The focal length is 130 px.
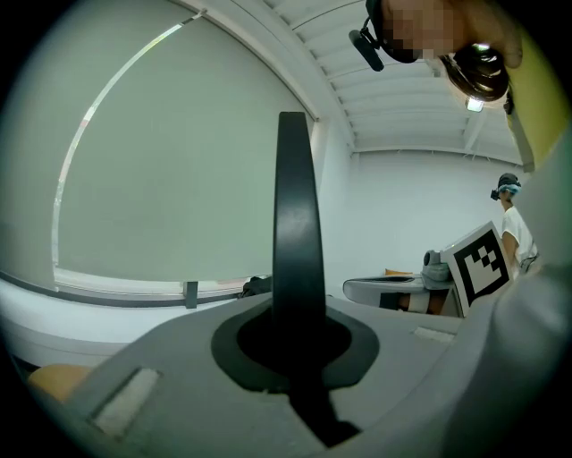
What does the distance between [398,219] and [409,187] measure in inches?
21.67

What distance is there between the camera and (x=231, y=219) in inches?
34.04

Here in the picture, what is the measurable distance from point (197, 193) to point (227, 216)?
0.24m

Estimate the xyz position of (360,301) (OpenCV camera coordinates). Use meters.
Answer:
(0.090, 0.091, 0.140)

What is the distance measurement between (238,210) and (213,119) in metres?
0.62

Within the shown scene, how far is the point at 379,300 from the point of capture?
0.392ft

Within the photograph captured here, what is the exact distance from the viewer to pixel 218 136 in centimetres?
69.6

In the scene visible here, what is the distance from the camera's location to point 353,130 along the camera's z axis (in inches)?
71.60

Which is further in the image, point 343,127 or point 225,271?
point 343,127

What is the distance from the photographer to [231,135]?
0.76m

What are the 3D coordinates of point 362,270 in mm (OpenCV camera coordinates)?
(1171, 684, 1868)

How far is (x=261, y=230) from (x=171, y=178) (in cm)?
71.5

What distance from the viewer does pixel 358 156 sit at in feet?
6.84

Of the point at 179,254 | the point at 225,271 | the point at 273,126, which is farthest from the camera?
the point at 273,126

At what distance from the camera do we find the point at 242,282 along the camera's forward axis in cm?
120.4

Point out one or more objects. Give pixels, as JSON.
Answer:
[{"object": "dark bar", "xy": [294, 224]}]

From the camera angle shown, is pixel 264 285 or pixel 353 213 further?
pixel 353 213

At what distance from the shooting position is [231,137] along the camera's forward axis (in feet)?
2.49
